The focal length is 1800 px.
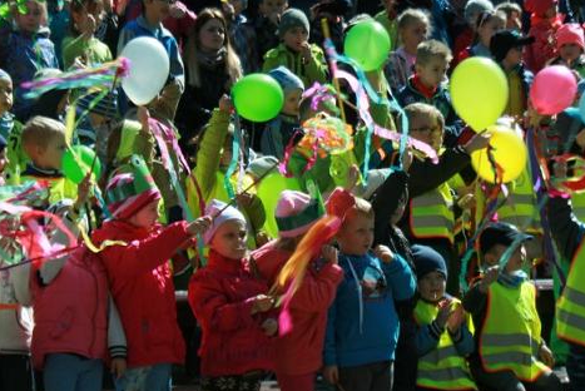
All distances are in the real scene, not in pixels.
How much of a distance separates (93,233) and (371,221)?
4.42 feet

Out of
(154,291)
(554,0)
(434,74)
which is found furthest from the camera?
(554,0)

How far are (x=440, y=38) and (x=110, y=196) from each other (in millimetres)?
4719

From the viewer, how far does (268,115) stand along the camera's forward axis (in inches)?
355

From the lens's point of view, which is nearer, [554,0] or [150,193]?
[150,193]

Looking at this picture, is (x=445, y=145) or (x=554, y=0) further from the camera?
(x=554, y=0)

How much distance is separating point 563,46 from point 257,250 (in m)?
3.68

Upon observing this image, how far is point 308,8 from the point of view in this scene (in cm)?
1346

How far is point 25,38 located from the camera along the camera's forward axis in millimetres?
11300

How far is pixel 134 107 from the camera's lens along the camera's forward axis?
33.4 ft

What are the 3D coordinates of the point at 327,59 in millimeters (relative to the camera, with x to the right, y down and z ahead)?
(216, -835, 11072)

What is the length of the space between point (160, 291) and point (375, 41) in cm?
197

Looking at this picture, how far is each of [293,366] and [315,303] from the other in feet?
1.07

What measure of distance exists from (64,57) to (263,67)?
4.10 ft

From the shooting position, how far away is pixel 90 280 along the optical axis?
8265 mm

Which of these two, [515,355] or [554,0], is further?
[554,0]

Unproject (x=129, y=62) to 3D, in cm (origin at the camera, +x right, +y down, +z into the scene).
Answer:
(-76, -62, 842)

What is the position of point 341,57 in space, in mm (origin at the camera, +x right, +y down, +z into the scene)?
(259, -734, 9550)

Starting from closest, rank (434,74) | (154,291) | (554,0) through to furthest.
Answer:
(154,291) < (434,74) < (554,0)

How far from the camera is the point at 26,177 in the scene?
8732mm

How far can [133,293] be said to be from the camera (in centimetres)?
835

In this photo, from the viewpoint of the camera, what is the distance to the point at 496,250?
30.8 feet

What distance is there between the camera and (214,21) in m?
11.1
